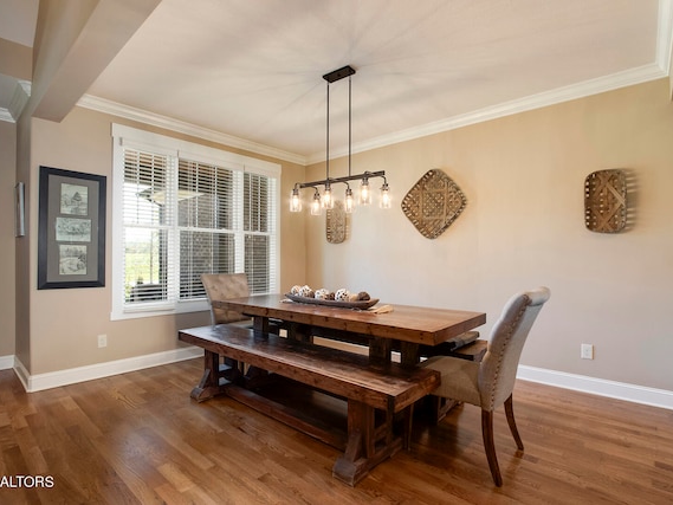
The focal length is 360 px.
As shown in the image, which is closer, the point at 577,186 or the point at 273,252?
the point at 577,186

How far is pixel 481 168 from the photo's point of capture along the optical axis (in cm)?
379

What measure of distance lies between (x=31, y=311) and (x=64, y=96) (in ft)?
6.01

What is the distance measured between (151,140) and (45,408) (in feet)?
8.63

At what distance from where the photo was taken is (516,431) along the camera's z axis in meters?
2.20

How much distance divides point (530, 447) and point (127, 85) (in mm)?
4109

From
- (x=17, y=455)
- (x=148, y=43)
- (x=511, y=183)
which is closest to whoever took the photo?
(x=17, y=455)

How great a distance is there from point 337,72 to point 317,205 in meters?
1.06

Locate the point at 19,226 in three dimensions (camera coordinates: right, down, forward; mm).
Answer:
(-3007, -247, 3344)

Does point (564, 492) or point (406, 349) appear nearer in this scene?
point (564, 492)

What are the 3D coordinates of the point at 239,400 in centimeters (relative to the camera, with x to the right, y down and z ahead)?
(-77, 116, 283)

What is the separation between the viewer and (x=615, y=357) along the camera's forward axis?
308 centimetres

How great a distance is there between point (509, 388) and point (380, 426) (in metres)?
0.78

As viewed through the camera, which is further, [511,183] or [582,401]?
[511,183]

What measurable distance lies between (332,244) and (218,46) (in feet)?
9.73

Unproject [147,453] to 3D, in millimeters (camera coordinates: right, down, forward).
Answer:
(-1116, 1182, 2102)

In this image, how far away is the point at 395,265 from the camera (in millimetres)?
4395

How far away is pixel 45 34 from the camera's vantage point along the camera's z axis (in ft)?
8.54

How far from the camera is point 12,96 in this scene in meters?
3.21

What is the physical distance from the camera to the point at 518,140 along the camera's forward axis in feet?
11.7

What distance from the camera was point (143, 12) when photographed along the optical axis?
1.72m

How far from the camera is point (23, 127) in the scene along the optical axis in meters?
3.36

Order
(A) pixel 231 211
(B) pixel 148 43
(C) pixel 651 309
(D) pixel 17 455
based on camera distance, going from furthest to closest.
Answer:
(A) pixel 231 211
(C) pixel 651 309
(B) pixel 148 43
(D) pixel 17 455
